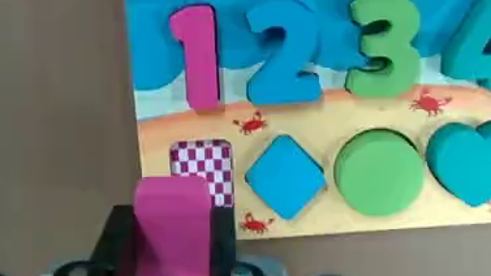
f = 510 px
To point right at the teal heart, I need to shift 4.6 inches to the right and 0.3 inches up.
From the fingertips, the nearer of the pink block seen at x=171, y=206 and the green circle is the pink block.
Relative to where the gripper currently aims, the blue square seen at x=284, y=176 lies 1.6 inches to the right and 0.1 inches up.
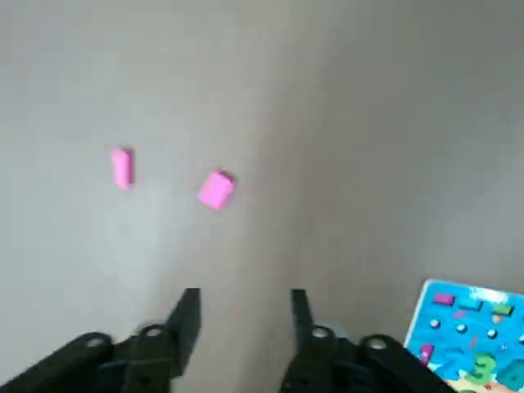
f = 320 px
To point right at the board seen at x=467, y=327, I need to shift 9.8 inches to the right and 5.1 inches down.
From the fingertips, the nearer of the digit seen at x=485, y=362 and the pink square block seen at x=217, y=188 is the pink square block.
